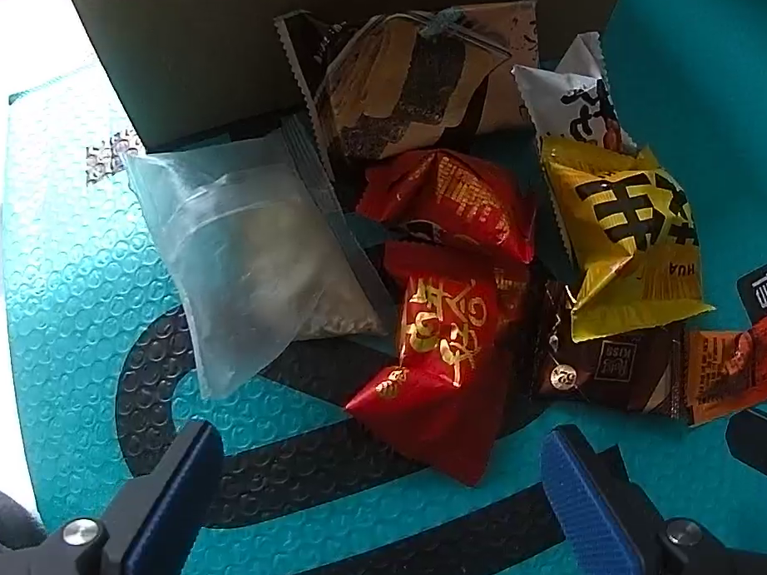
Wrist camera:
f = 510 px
If the robot picked up the yellow packet @ (626, 220), which horizontal direction would it need to carry it to reach the red snack bag @ (446, 196)?
Answer: left
Considering only the image's vertical axis, to reach the red snack packet @ (437, 407), which way does the red snack bag @ (446, 196) need to move?
Answer: down
If someone slid the red snack packet @ (437, 407) over to the yellow packet @ (626, 220), would it travel up or down in the frame?
Answer: up
Does the red snack bag @ (446, 196) measure wider than 0.57 inches? Write 1 for yes and 0 for no.
Answer: 1
With the yellow packet @ (626, 220) as the reference, is the red snack packet @ (437, 407) to its left or right in the image?
Answer: left
